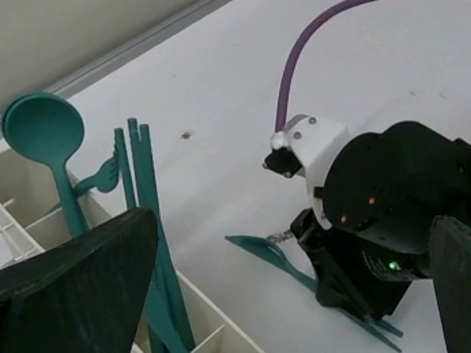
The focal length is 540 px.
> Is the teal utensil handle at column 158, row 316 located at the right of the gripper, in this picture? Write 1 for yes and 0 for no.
0
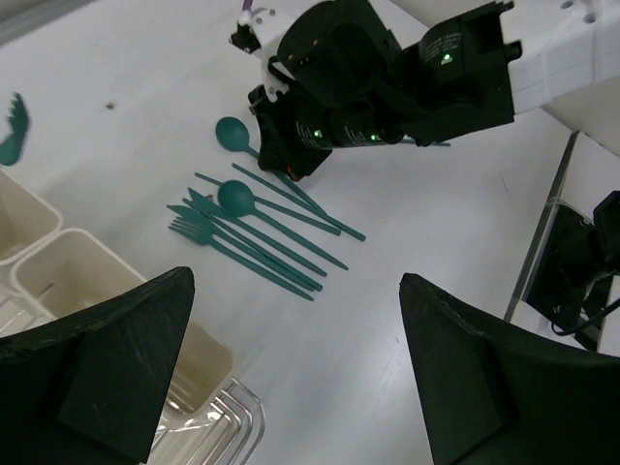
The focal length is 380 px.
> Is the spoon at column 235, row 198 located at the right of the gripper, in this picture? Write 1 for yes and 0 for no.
0
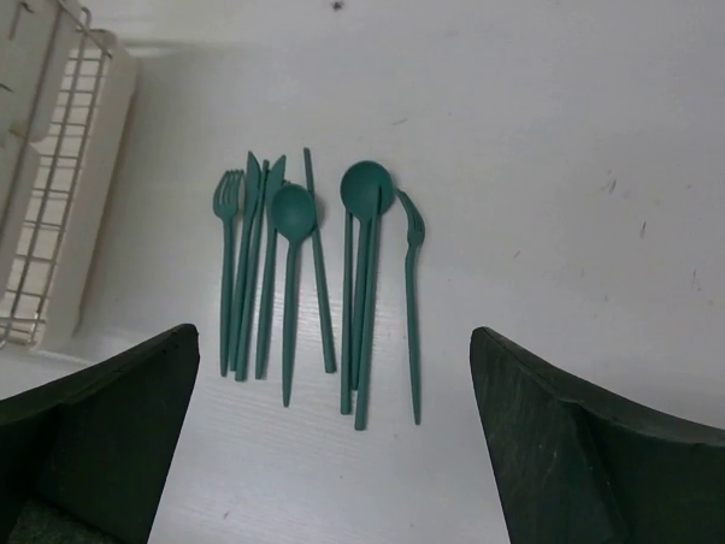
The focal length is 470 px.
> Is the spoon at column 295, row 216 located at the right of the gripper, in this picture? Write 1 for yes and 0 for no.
0
